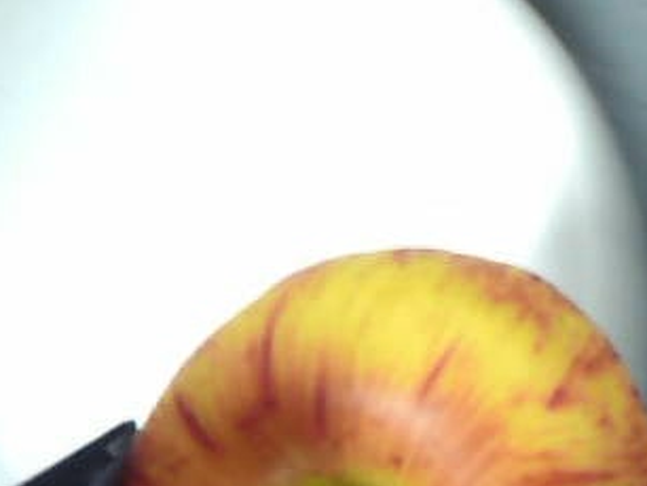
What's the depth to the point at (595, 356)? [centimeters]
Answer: 11.0 centimeters
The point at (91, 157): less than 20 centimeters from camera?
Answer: no
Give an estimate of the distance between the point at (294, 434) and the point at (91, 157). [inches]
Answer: 7.0 inches
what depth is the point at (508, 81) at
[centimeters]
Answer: 23.6 centimeters
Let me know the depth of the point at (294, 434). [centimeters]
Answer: 10.7 centimeters
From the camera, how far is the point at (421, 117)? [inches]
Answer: 9.7 inches
